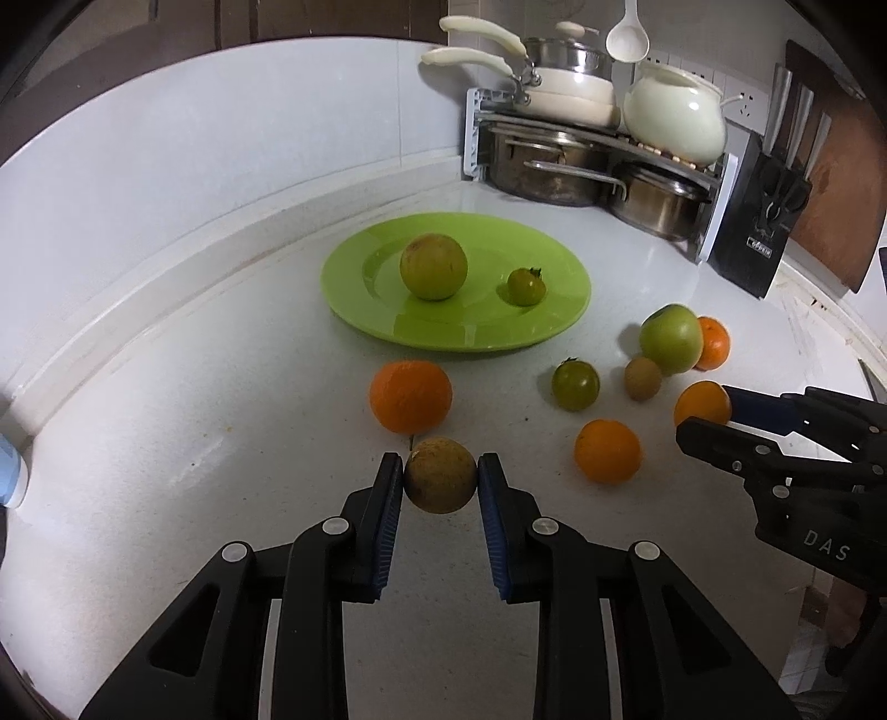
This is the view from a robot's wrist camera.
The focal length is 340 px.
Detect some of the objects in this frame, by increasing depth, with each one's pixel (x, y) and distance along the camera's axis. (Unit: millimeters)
- yellow-green round fruit: [441, 475]; 110 mm
- green tomato: [575, 384]; 176 mm
- green apple: [672, 337]; 184 mm
- yellow-green round fruit: [433, 266]; 224 mm
- green tomato: [526, 287]; 233 mm
- green plate: [361, 283]; 256 mm
- metal pot: [559, 168]; 363 mm
- metal pot: [659, 202]; 368 mm

